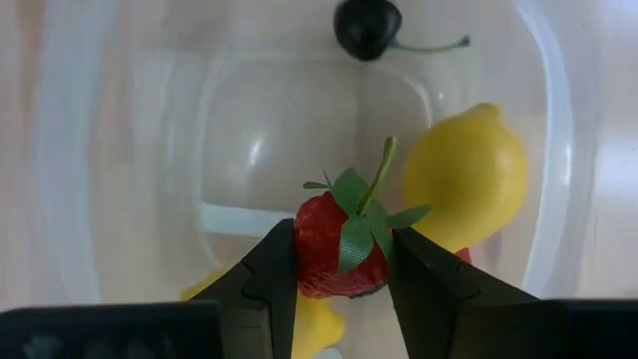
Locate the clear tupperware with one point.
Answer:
(558, 200)

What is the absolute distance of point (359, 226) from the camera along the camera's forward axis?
92mm

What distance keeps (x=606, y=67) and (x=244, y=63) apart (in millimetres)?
173

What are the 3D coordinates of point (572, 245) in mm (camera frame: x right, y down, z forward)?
(133, 35, 167)

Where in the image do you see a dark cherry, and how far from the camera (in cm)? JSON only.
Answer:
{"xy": [368, 25], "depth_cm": 12.5}

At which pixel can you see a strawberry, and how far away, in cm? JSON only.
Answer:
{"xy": [334, 250], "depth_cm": 9.1}

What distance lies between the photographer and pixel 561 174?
0.528ft

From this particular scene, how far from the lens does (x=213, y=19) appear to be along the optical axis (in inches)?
5.45

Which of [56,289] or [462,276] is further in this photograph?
[56,289]

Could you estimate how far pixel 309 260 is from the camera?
0.304ft

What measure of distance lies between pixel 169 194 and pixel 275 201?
0.155 feet

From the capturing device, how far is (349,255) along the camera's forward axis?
0.293 ft

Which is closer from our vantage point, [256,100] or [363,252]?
[363,252]

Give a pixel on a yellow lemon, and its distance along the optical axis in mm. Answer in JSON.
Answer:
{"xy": [469, 179], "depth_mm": 115}

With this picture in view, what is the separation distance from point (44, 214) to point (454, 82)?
7.66 inches

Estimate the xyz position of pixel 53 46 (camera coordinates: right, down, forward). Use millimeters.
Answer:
(-110, -56, 135)

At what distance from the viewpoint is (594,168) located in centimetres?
16.2

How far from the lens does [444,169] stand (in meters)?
0.117

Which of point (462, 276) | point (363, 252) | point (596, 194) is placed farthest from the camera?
point (596, 194)

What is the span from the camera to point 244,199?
0.149m

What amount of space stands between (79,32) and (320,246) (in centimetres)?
13.6
